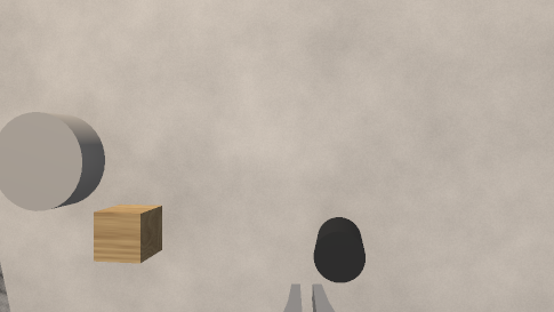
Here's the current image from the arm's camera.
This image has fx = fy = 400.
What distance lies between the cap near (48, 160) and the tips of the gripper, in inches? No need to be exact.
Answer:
Roughly 6 in.
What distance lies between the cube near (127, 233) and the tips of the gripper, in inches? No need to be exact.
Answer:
Roughly 4 in.
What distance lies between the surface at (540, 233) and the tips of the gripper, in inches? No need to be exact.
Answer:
Roughly 5 in.
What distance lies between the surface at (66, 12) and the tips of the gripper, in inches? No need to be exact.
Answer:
Roughly 8 in.
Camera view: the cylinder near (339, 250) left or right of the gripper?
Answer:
Right.
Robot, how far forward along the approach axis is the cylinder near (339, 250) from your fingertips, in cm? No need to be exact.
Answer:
Roughly 4 cm.
